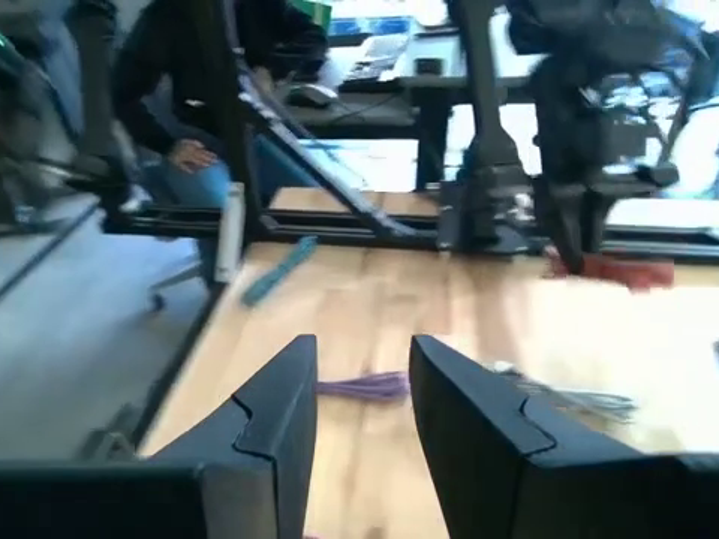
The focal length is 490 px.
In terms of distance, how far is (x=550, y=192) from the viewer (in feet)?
1.505

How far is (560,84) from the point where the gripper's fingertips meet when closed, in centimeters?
42.5

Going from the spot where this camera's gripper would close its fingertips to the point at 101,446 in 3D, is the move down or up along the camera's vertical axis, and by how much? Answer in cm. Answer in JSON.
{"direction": "down", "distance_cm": 14.7}

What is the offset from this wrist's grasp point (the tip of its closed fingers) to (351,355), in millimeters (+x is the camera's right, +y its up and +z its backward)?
(-14, -86, -483)

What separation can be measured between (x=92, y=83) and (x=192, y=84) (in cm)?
69.7

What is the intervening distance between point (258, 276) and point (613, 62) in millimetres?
508

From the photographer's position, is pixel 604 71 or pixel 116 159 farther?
pixel 116 159

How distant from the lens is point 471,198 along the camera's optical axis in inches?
28.37

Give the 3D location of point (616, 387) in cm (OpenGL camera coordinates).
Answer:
(28.0, -12.9, -55.0)

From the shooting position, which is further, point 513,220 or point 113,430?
point 513,220

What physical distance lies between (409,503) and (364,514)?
1.67 inches

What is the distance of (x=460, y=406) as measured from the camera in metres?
0.076

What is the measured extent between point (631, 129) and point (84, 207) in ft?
9.159

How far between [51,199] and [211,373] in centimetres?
266.5

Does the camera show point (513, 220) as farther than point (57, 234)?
No

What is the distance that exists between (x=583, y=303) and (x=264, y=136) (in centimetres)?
49.6

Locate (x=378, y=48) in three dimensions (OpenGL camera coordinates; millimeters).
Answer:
(50, 621, -1369)

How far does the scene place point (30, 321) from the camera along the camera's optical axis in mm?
1841

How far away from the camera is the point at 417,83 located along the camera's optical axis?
38.76 inches

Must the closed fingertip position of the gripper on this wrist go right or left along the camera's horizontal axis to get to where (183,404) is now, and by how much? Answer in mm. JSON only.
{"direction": "left", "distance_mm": 202}

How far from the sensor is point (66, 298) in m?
1.949

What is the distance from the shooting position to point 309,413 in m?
0.087

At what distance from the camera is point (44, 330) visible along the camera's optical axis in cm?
179.3

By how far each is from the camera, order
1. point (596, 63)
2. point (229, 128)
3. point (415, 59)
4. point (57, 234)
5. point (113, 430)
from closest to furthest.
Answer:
point (596, 63), point (113, 430), point (229, 128), point (415, 59), point (57, 234)

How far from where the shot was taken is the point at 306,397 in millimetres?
81

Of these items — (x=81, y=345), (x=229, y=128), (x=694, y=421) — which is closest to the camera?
(x=694, y=421)

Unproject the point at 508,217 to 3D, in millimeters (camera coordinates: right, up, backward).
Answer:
(221, 77, -744)
